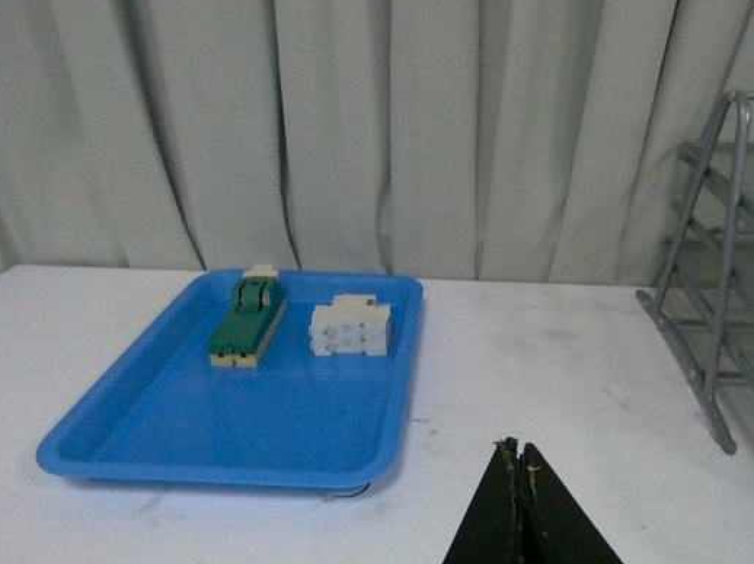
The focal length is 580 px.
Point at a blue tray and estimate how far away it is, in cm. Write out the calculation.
Pixel: (156, 406)
Endpoints: (107, 371), (408, 384)
Apparent size = √((408 − 107)² + (384 − 371)²) = 301 px
Real size ≈ 25.5 cm
Distance from the camera = focal length × real size / apparent size = 580 × 25.5 / 301 = 49.1 cm
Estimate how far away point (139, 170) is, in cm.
63.9
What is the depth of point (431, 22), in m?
0.545
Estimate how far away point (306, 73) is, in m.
0.574
